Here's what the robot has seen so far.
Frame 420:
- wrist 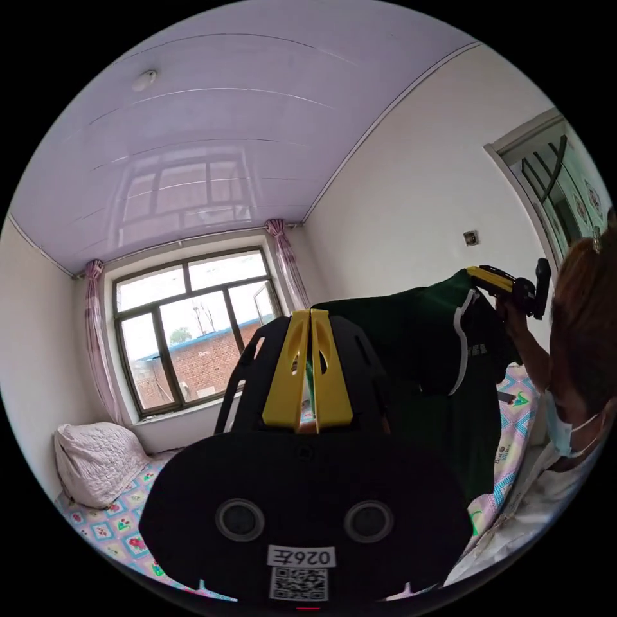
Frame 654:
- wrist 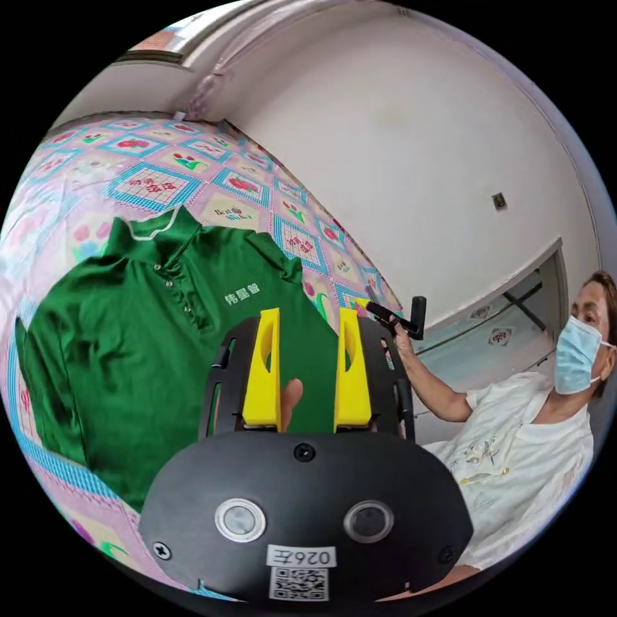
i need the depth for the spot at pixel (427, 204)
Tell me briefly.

The spot at pixel (427, 204) sits about 0.82 meters away.

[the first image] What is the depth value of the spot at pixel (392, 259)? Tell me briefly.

Roughly 1.61 meters.

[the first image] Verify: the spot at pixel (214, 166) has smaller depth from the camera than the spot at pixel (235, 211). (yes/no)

yes

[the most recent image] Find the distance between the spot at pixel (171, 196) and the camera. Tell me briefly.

Depth: 0.33 meters.

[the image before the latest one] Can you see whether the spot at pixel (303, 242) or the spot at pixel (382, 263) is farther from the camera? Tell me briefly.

My answer is the spot at pixel (303, 242).

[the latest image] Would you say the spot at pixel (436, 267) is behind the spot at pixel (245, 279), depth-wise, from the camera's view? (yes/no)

yes

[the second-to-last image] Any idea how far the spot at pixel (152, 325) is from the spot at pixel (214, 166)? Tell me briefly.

~1.95 meters

